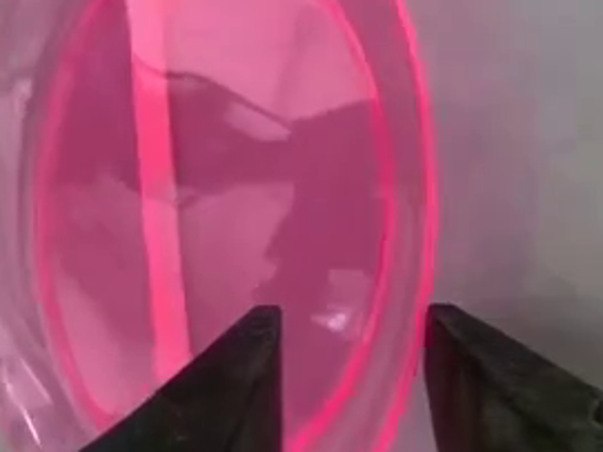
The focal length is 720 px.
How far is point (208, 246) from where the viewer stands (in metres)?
0.148

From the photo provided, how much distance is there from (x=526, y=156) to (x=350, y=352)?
0.045 m

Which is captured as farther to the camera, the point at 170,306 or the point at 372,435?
the point at 170,306

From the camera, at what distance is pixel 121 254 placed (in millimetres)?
168

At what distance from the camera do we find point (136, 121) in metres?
0.165

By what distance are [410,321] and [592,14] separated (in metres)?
0.052

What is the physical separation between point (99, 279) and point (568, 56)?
12.0 cm

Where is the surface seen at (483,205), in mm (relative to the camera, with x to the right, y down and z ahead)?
(26, -3, 103)

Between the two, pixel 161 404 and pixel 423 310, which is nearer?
pixel 161 404

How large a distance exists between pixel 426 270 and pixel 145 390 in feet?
0.260

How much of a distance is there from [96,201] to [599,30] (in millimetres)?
123

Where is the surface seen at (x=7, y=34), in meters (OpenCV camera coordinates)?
(-0.081, -0.053, 0.197)

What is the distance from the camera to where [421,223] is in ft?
0.364

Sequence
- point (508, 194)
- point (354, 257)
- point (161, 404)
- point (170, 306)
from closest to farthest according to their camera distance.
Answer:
point (161, 404) → point (508, 194) → point (354, 257) → point (170, 306)

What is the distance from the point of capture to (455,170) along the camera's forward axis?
0.349ft

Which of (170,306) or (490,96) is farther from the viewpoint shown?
(170,306)

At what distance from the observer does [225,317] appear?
14.3 cm

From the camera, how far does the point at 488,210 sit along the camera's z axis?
10.3cm

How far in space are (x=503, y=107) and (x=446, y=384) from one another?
39mm

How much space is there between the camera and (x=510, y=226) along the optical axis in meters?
0.101

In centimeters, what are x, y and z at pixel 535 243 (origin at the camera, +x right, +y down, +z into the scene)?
(3.2, 0.2, 9.8)

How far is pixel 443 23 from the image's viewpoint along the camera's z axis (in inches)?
4.22

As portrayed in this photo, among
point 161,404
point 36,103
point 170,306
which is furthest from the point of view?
point 36,103
